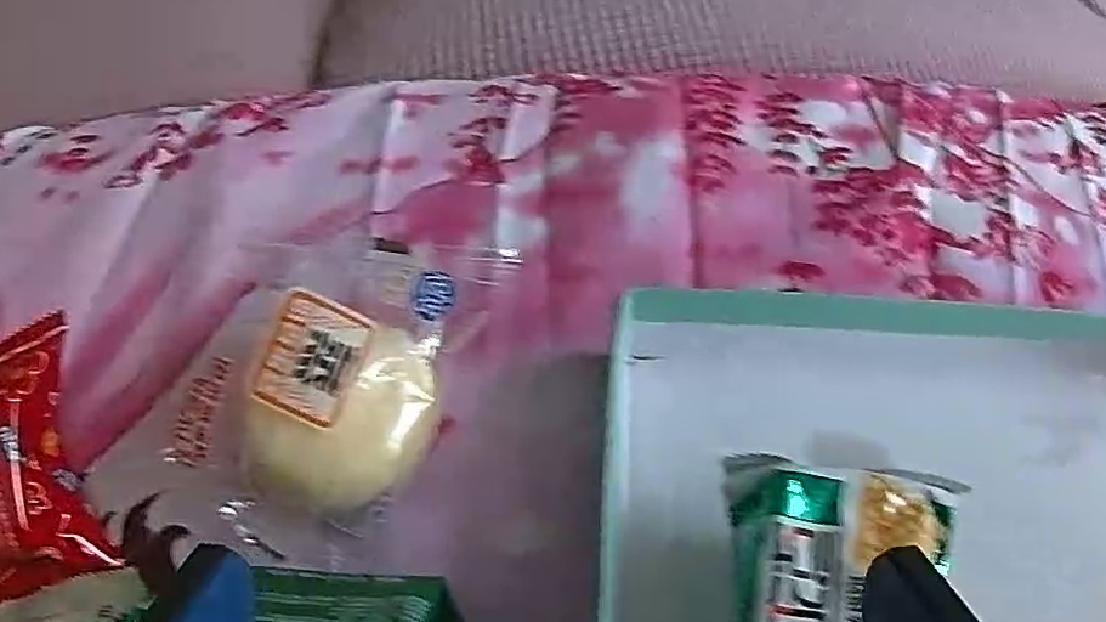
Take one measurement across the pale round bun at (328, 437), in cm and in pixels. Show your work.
True size ≈ 5.5 cm
Edges: (253, 477), (435, 382)
Size in pixels = sqrt((435 - 253)^2 + (477 - 382)^2) = 205 px
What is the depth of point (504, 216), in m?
0.272
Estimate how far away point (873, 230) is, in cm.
26.4
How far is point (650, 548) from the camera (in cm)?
19.5
